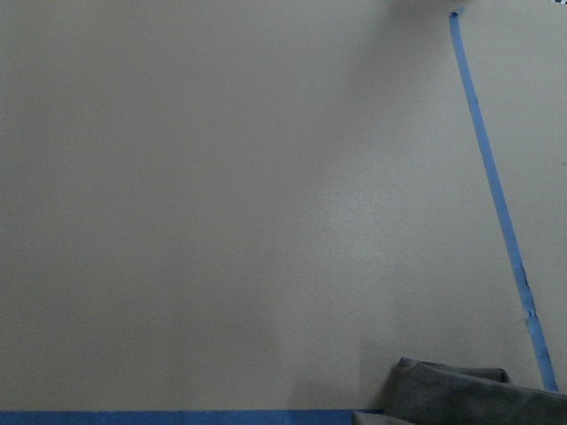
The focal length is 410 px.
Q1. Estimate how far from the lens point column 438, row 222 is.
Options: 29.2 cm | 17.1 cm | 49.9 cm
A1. 29.2 cm

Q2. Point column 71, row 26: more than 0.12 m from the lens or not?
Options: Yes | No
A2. Yes

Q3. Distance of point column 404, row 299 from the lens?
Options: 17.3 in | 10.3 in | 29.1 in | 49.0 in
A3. 10.3 in

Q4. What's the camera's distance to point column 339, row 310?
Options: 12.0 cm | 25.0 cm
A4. 25.0 cm

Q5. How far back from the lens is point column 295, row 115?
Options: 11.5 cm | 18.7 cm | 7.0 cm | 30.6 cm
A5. 30.6 cm

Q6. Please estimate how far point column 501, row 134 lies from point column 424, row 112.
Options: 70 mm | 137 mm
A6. 70 mm

